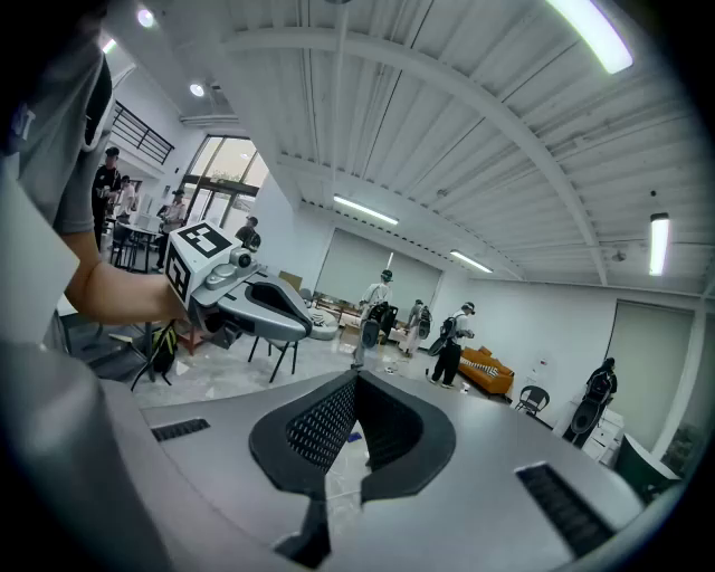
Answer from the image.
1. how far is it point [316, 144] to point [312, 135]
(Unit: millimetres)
Around 161 millimetres.
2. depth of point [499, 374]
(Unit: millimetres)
Around 2680 millimetres.
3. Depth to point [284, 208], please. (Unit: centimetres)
Around 399.2 centimetres.
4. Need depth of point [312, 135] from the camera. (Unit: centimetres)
Around 161.7 centimetres.
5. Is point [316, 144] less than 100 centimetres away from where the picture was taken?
No.
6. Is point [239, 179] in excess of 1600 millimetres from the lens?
Yes.
